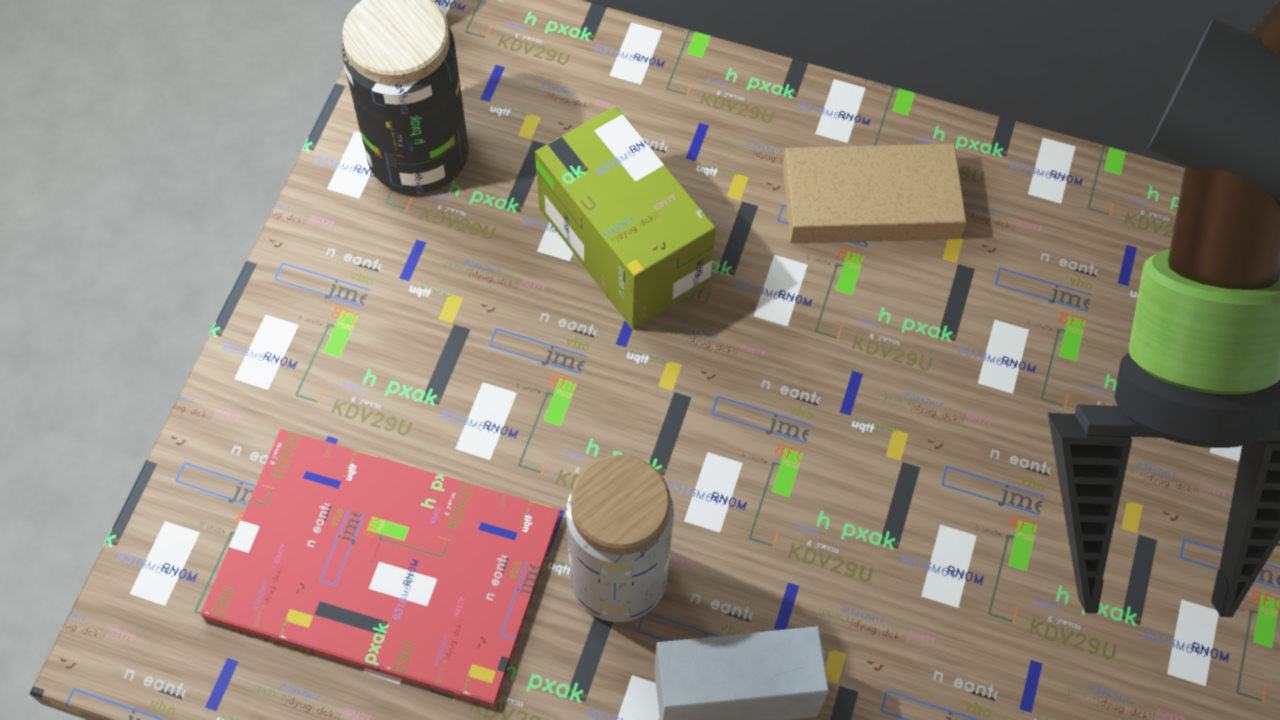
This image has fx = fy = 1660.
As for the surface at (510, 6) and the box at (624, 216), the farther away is the surface at (510, 6).
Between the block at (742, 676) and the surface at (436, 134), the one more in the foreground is the block at (742, 676).
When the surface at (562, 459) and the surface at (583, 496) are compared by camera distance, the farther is the surface at (562, 459).
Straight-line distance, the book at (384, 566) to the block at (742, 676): 25.2 centimetres.
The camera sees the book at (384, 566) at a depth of 109.5 centimetres.
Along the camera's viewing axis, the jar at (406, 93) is 111.4 centimetres out.
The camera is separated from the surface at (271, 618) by 107.7 centimetres.
